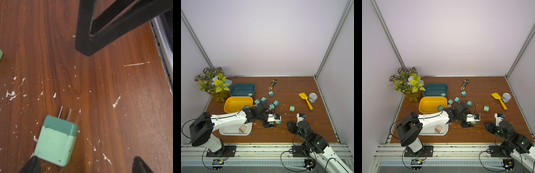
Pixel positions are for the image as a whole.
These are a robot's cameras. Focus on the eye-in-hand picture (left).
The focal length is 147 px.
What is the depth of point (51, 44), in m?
0.250
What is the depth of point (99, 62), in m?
0.230
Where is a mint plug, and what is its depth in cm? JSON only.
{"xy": [56, 146], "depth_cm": 16.8}
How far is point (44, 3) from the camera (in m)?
0.286
